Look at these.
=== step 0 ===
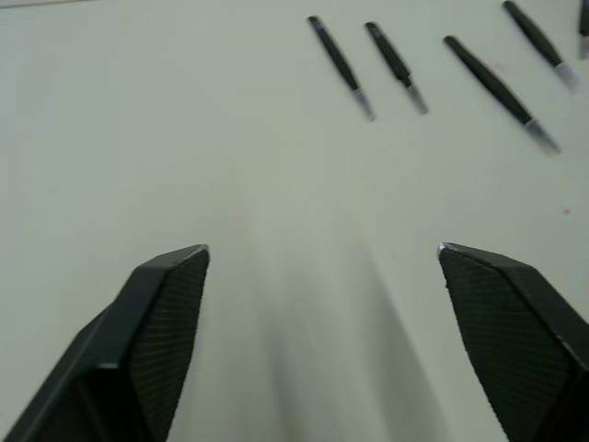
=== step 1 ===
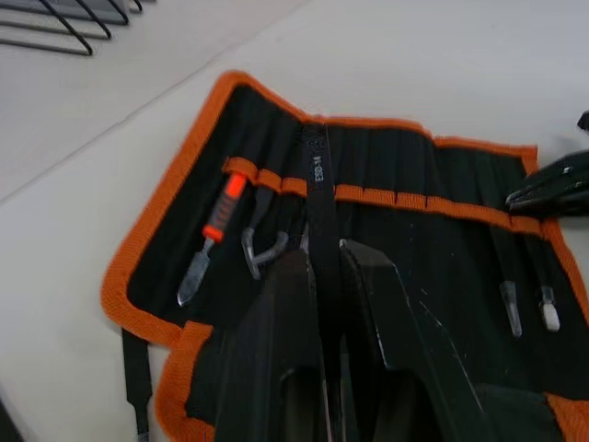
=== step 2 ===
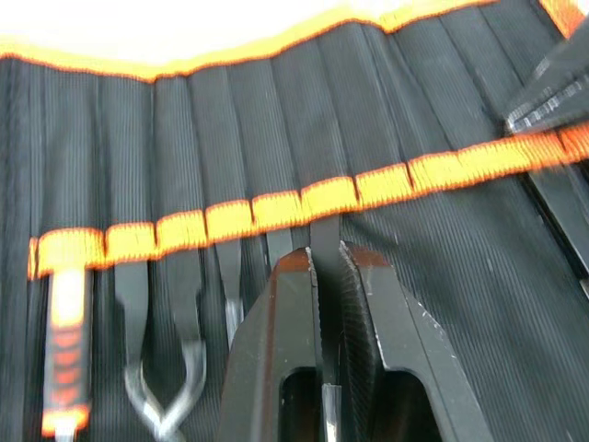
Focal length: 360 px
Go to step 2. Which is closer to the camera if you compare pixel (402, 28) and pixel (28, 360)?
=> Comparing pixel (402, 28) with pixel (28, 360), the nearer to the camera is pixel (28, 360).
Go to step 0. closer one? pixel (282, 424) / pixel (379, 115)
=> Looking at pixel (282, 424) and pixel (379, 115), what sits nearer the lens is pixel (282, 424).
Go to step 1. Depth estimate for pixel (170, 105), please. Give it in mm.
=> Along the camera's viewing axis, pixel (170, 105) is 254 mm out.
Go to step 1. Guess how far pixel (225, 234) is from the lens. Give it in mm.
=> Judging by eye, pixel (225, 234) is 181 mm from the camera.
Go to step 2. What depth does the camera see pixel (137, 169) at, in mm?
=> The distance from the camera to pixel (137, 169) comes out to 117 mm.
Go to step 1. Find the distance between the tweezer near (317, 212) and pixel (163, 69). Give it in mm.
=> As the crow flies, the tweezer near (317, 212) to pixel (163, 69) is 247 mm.
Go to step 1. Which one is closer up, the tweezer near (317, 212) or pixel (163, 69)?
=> Weighing the tweezer near (317, 212) against pixel (163, 69) for camera distance, the nearer is the tweezer near (317, 212).
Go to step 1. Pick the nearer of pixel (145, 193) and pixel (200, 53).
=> In the depth comparison of pixel (145, 193) and pixel (200, 53), the closer one is pixel (145, 193).
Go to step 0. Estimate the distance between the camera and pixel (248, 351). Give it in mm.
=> Seen from the camera, pixel (248, 351) lies at a depth of 118 mm.
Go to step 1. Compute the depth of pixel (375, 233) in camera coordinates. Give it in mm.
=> The camera sees pixel (375, 233) at a depth of 190 mm.
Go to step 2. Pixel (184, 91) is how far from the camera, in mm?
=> The distance between the lens and pixel (184, 91) is 130 mm.
